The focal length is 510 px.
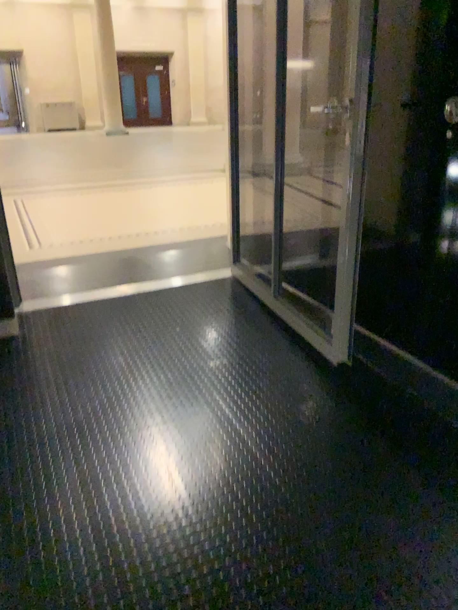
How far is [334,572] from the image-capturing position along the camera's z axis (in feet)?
4.63

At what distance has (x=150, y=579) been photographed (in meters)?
1.39

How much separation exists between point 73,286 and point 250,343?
1364 millimetres

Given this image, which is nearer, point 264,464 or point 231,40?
point 264,464

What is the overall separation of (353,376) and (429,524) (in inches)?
31.3

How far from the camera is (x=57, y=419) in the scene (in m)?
1.99

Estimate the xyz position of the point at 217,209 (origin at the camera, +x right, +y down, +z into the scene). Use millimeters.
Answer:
(-100, -814, 4656)

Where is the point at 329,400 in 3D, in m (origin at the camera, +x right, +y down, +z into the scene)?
(0.42, 0.42, 2.11)

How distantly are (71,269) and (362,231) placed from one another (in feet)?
6.93

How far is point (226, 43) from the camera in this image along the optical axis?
299 centimetres

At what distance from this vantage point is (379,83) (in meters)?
1.93

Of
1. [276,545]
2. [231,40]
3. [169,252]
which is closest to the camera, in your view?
[276,545]

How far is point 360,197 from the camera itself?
199 centimetres

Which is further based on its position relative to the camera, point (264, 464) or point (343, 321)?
point (343, 321)

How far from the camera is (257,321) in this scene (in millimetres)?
2754

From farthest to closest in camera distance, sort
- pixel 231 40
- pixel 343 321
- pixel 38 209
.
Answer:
pixel 38 209, pixel 231 40, pixel 343 321

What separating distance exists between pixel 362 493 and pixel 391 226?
3.47 ft

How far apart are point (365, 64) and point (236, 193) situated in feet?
4.82

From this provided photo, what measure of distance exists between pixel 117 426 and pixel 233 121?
1957 mm

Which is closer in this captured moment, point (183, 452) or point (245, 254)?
point (183, 452)

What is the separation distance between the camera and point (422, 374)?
2.09 metres

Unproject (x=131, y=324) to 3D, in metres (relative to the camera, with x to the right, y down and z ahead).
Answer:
(-0.53, 0.14, 2.77)

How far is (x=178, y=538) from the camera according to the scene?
149cm
